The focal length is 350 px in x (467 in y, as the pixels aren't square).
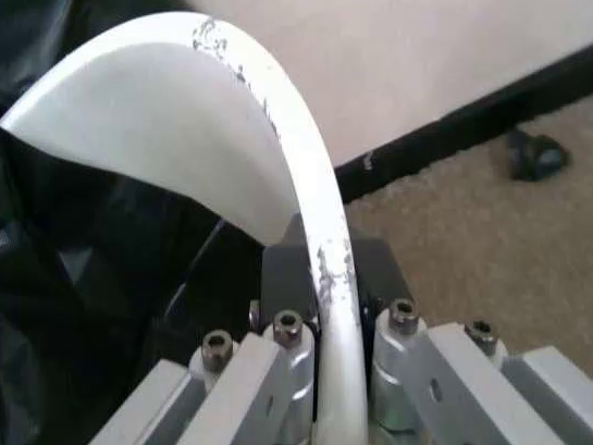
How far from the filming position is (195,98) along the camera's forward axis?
0.156 m

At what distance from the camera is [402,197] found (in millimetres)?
443

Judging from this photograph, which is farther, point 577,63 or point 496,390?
point 577,63

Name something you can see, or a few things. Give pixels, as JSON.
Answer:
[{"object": "bin", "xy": [97, 283]}]

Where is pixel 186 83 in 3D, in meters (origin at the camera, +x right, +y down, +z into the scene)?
(-0.047, -0.045, 0.151)

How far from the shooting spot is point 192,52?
13.5 cm

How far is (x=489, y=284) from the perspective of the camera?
372mm

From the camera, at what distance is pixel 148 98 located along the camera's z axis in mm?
167

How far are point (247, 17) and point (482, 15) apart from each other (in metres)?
0.198

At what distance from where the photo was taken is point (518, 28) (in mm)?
320

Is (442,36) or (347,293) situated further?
(442,36)

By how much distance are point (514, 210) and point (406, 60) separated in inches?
6.85

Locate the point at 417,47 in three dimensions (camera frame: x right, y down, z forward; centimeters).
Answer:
(10.6, -11.6, 32.1)

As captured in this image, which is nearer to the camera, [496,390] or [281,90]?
[496,390]

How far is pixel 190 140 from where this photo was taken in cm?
18.3

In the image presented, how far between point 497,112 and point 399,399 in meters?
0.372

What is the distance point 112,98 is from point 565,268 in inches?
15.65

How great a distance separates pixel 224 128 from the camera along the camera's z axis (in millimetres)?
163
